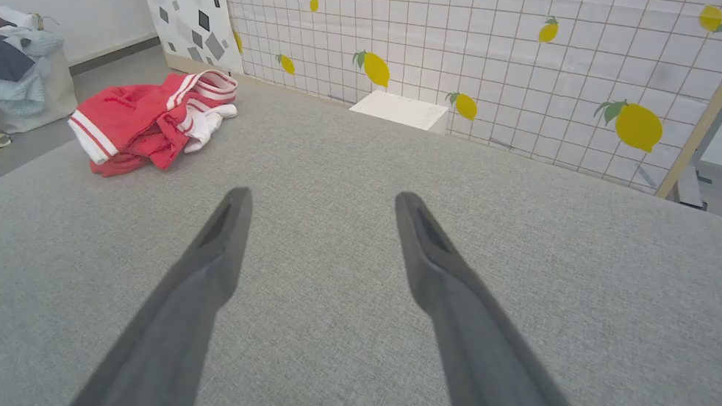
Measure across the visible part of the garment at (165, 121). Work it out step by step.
True size ~ 18.3 cm
Opposite edges: (78, 141), (232, 107)
Size in pixels = sqrt((232 - 78)**2 + (141 - 107)**2) = 158 px
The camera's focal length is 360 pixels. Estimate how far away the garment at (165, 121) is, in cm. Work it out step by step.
Distance = focal length * true size / size in pixels = 360 * 18.3 / 158 = 41.7 cm
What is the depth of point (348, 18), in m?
0.973
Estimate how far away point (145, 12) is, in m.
1.938
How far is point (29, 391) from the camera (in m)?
0.232
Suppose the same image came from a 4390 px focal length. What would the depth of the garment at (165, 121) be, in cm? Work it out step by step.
Distance = focal length * true size / size in pixels = 4390 * 18.3 / 158 = 508.5 cm
